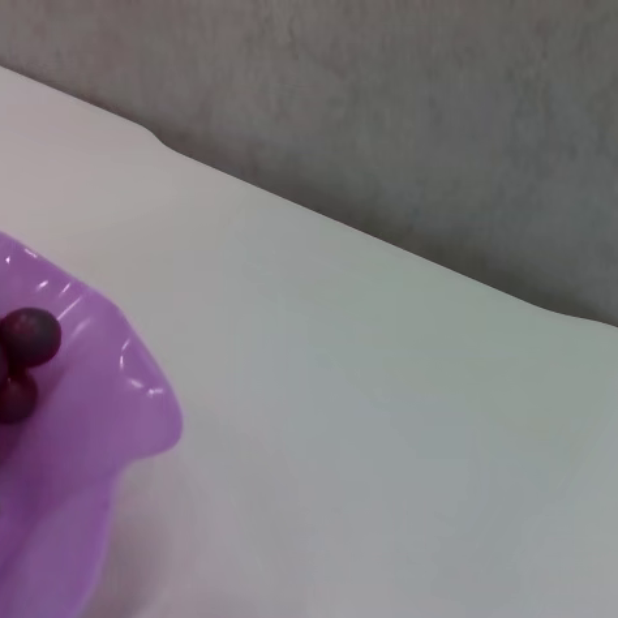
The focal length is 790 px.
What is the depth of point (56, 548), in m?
0.19
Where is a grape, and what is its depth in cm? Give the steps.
Pixel: (26, 331)
Endpoints: (18, 309), (44, 361)
Size in pixels = sqrt((44 - 18)^2 + (361 - 309)^2) = 58 px
True size ≈ 1.8 cm
Depth = focal length * true size / size in pixels = 790 * 1.8 / 58 = 24.5 cm
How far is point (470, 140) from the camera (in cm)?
54.7
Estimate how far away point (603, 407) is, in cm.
43.2
